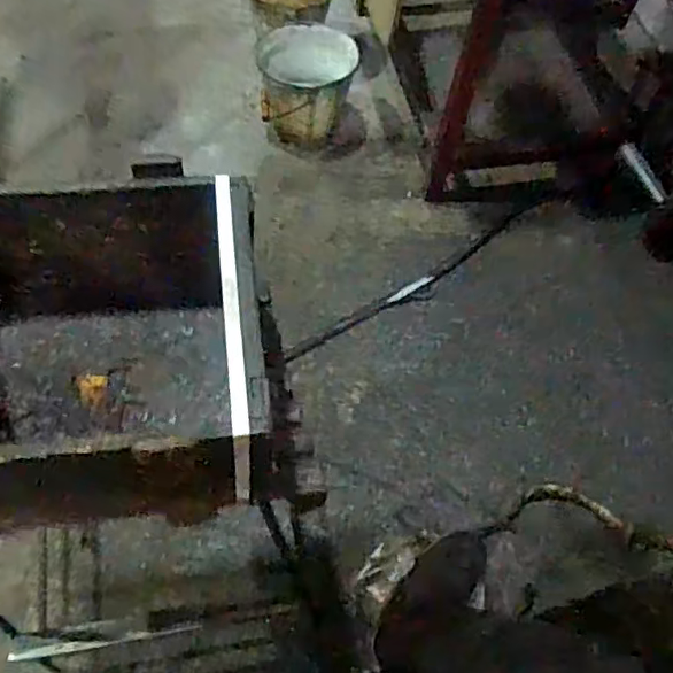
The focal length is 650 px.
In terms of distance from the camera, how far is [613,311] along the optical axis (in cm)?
157.2

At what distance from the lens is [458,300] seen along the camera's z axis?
1.50 meters

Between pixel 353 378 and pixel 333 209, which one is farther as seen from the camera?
pixel 333 209

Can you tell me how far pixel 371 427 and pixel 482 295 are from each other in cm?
42.3

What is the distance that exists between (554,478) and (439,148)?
87.1cm

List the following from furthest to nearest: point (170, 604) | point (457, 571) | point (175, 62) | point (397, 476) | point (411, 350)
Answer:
point (175, 62) → point (411, 350) → point (397, 476) → point (170, 604) → point (457, 571)

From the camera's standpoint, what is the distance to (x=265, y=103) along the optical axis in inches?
66.26

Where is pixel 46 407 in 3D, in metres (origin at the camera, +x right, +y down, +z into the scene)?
(-0.257, 0.063, 0.578)

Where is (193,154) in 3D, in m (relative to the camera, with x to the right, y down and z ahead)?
(-0.378, -0.482, 1.724)

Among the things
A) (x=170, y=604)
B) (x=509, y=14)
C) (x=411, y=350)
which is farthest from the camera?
(x=509, y=14)

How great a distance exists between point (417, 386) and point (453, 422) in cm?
10.9

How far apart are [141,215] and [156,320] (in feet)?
0.33

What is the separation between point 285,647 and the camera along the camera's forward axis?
1.14 meters

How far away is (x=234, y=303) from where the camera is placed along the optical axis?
47.3 centimetres

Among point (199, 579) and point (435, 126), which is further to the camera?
point (435, 126)

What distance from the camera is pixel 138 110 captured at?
5.916 ft

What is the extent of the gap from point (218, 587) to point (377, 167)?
1.08 meters

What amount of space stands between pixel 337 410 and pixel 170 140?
0.90 metres

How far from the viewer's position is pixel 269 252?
1.52m

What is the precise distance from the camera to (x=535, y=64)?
1.65 metres

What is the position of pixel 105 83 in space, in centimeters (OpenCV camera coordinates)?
(-65.7, -71.9, 184.9)

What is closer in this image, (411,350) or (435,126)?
(411,350)

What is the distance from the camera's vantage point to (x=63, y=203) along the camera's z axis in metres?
0.59
